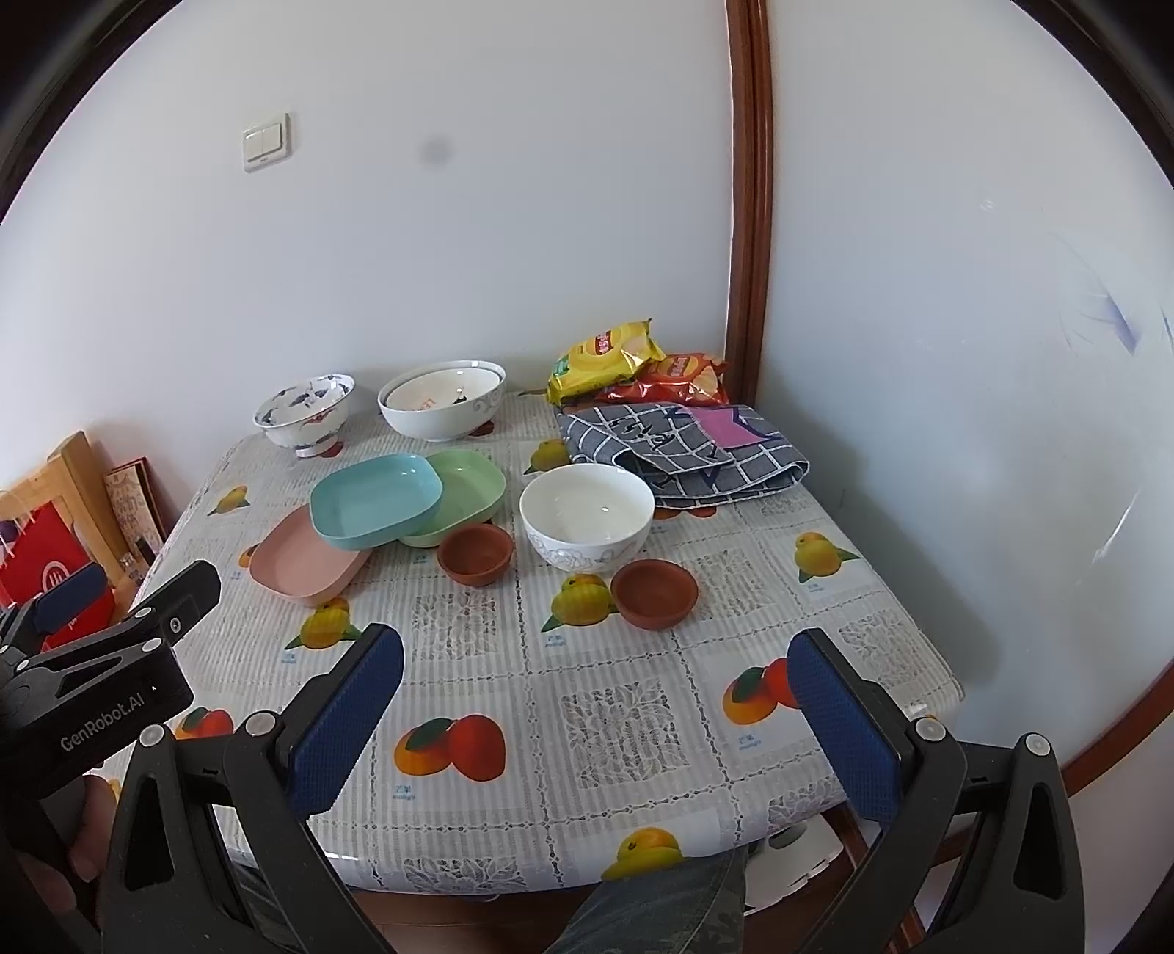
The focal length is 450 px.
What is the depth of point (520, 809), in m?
0.24
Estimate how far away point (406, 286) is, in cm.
63.6
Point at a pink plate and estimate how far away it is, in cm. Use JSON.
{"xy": [295, 564], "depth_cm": 41.2}
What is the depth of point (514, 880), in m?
0.21
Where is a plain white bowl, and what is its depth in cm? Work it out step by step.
Pixel: (585, 514)
Opposite edges: (522, 518), (651, 518)
Size in pixels = 651 - 522 = 129 px
Actual size ≈ 11.7 cm
Distance from the camera = focal length × actual size / size in pixels = 450 × 11.7 / 129 = 40.8 cm
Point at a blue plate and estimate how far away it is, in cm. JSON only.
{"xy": [376, 501], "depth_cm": 45.5}
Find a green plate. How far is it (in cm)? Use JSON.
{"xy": [470, 478], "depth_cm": 53.9}
